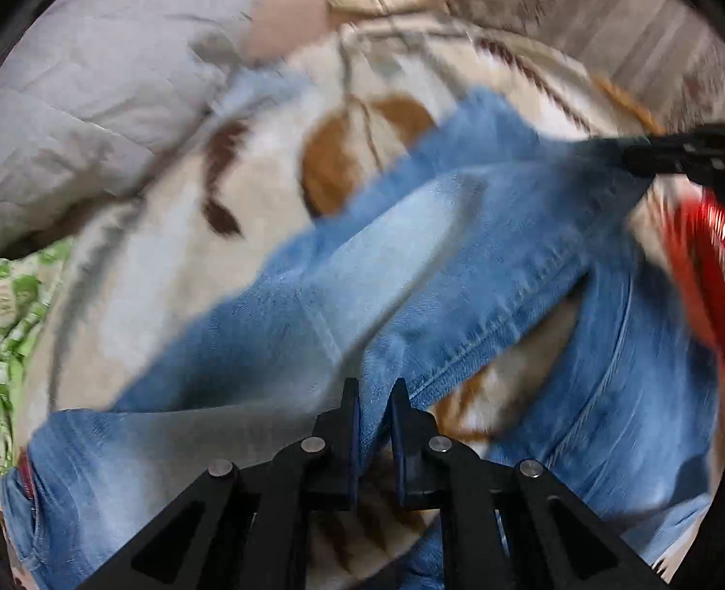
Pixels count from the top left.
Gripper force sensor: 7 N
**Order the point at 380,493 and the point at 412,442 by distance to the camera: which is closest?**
the point at 412,442

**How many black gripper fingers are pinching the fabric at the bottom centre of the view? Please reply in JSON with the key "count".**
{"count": 2}

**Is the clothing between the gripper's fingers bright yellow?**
No, it is blue denim.

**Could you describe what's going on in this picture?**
A black gripper is pinching a piece of blue denim clothing that lies on a cream fabric with a brown and grey pattern. Another black gripper reaches in from the right and seems to hold the denim too. Parts of a pale grey item, something green and white, and something bright red show around the edges.

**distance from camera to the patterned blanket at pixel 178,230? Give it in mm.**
170 mm

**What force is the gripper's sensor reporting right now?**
The gripper force sensor reads 7 N.

